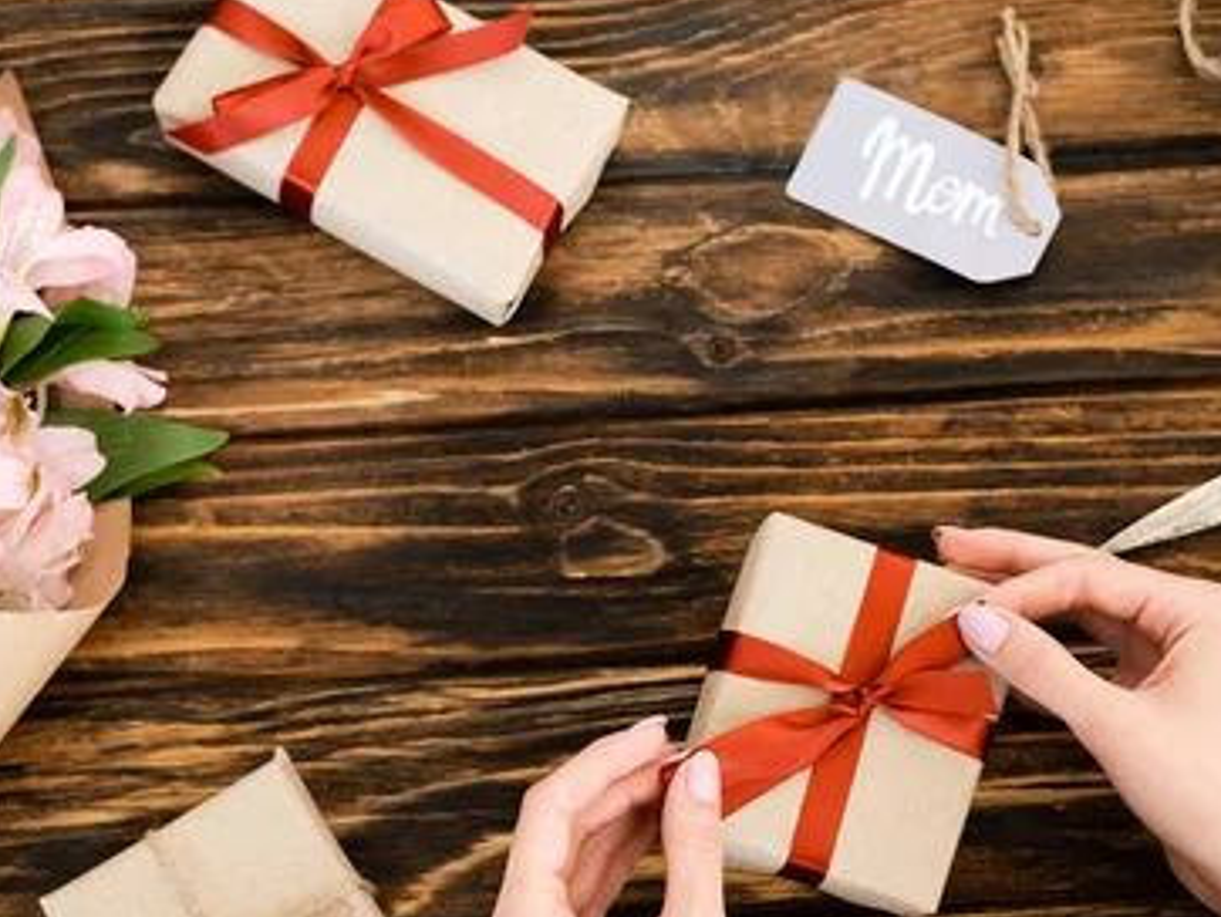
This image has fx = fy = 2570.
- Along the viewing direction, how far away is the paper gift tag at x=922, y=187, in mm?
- 882 mm
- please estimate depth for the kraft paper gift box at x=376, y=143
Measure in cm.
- 85.2 cm
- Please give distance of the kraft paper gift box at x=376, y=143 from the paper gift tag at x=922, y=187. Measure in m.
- 0.188 m
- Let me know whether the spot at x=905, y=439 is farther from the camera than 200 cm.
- No
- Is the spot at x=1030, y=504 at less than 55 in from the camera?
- Yes
